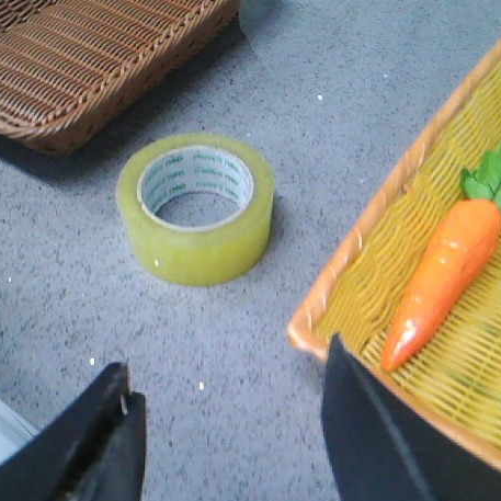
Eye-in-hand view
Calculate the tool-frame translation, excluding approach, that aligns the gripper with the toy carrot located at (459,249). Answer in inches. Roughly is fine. 6 inches right; 2 inches down
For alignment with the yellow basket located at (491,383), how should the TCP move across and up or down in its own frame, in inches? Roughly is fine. 6 inches right; 5 inches down
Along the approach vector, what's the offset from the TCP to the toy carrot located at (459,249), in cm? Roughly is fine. 23 centimetres
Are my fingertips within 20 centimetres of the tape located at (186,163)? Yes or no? No
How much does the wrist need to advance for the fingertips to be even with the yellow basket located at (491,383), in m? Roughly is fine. 0.18 metres
